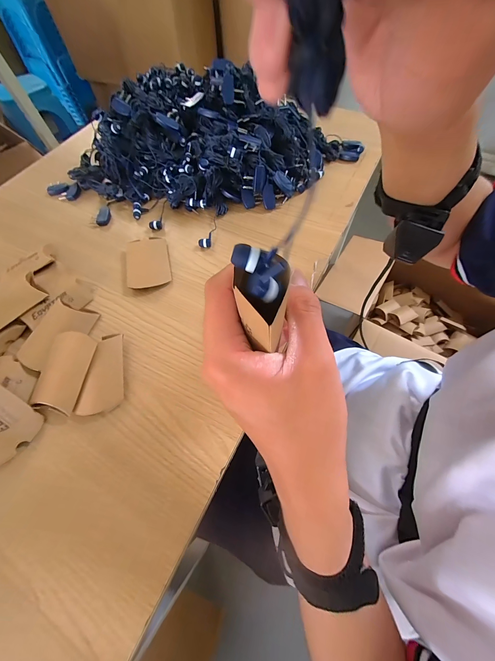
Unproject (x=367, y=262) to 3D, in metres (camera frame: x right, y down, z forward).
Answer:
(0.381, -0.215, 0.808)

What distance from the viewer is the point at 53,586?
21.3 centimetres

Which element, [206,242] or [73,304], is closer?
[73,304]

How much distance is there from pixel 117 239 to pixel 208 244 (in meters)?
0.15

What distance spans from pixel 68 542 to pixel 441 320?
3.317ft

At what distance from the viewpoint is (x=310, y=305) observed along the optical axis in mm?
139

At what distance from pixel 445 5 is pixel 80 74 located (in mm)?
2206

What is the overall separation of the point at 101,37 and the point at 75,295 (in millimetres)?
1650

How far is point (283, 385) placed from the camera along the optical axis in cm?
12.9

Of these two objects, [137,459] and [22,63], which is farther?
[22,63]

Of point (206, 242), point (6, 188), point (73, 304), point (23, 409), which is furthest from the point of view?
point (6, 188)

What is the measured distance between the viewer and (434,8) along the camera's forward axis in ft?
0.23

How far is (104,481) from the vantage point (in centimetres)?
24.5

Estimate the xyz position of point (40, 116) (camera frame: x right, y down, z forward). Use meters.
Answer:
(-1.033, -1.062, 1.265)

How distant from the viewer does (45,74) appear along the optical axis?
1.70 metres

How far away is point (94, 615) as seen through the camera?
0.20 meters

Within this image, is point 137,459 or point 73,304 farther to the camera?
point 73,304

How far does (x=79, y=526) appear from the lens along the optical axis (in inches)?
9.04

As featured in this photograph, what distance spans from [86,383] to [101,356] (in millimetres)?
31

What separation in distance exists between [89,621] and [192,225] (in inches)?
17.63

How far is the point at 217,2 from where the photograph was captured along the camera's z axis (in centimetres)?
111.7

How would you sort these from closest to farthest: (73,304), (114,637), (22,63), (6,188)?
(114,637) < (73,304) < (6,188) < (22,63)

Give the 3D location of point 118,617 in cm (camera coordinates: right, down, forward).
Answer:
(-10.3, 22.9, 20.3)
